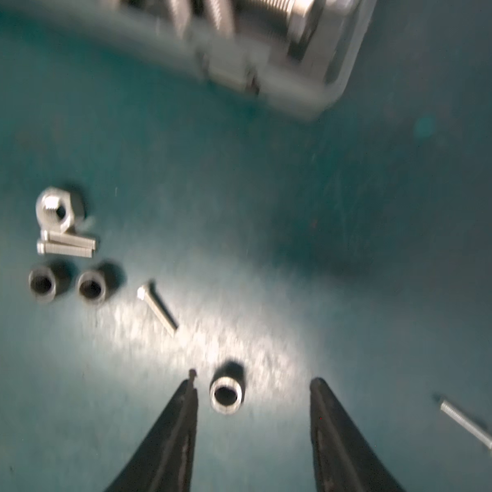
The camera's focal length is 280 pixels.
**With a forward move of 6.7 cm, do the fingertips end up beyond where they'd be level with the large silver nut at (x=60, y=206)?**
No

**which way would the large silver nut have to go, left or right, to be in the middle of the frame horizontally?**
right

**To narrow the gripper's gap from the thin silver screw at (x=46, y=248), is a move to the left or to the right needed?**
left

